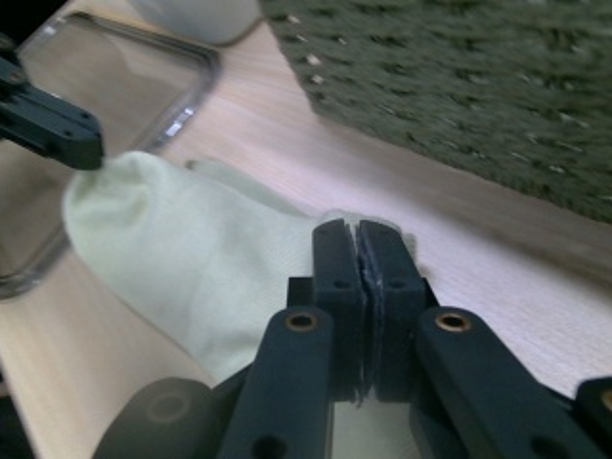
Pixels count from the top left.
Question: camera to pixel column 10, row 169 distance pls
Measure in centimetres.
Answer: 32.0 centimetres

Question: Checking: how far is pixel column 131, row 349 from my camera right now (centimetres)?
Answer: 18.9 centimetres

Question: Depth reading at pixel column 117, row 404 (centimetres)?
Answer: 17.7 centimetres

